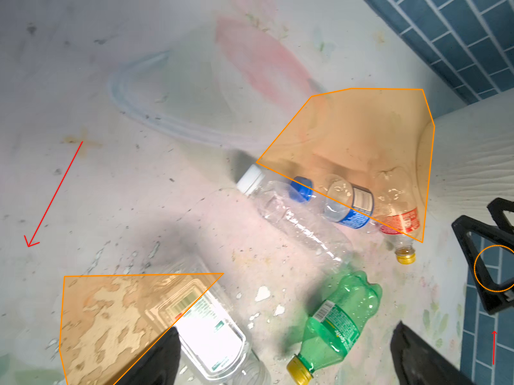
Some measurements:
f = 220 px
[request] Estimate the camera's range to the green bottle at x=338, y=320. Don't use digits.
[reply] twenty-eight centimetres
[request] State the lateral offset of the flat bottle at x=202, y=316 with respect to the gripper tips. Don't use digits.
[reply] seven centimetres to the left
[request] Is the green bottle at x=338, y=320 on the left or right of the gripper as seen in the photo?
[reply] right
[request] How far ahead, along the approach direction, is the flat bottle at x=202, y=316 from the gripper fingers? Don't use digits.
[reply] six centimetres
